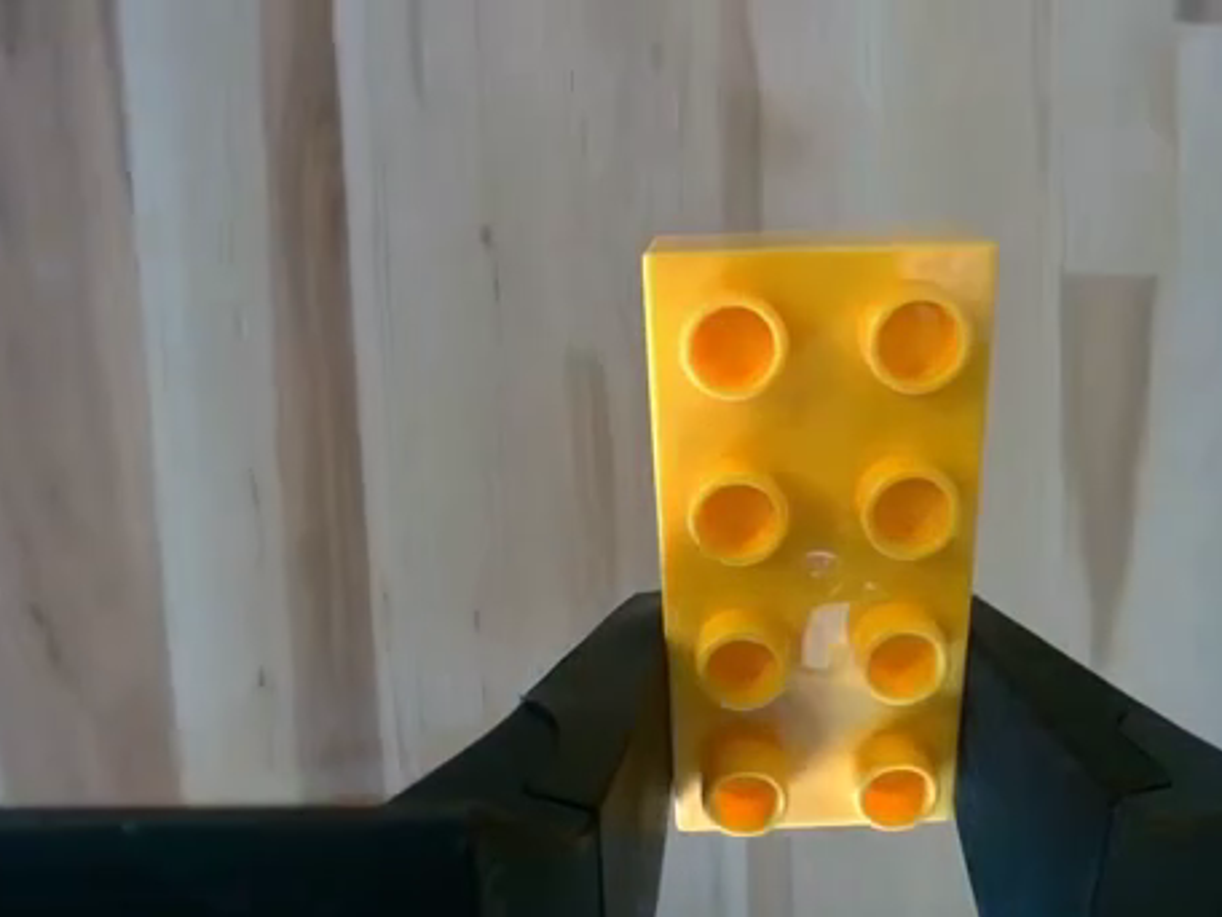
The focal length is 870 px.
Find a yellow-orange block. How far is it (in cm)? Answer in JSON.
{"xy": [818, 524], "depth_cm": 8.4}
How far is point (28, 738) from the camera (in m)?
0.19
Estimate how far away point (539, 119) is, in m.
0.20
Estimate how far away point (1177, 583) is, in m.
0.25
